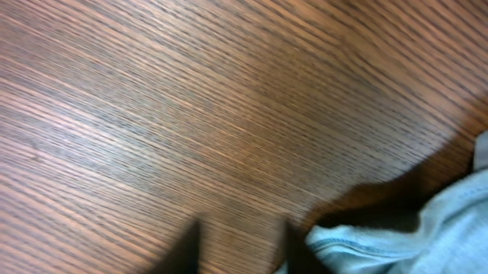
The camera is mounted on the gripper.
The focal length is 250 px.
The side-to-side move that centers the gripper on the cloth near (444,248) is 0.094 m to the right.
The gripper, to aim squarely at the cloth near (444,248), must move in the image down.
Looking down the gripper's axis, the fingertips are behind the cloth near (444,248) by 0.009 m.
